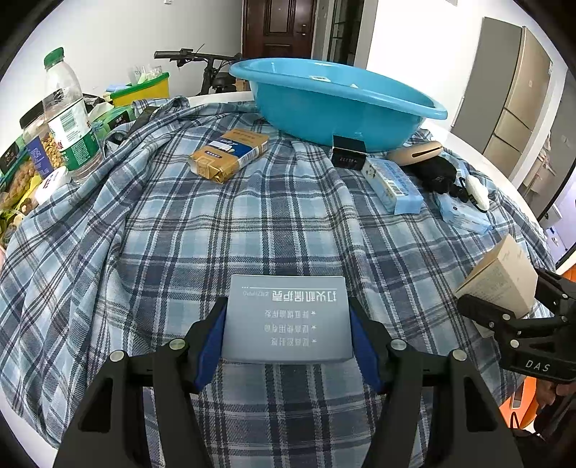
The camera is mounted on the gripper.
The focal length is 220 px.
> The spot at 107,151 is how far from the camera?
About 230mm
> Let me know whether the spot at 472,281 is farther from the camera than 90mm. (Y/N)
Y
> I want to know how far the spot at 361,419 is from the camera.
About 97mm
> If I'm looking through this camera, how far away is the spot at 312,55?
About 2817mm
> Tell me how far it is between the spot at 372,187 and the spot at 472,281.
About 149mm
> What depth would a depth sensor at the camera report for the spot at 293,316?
About 105mm
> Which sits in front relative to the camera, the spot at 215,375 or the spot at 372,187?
The spot at 215,375
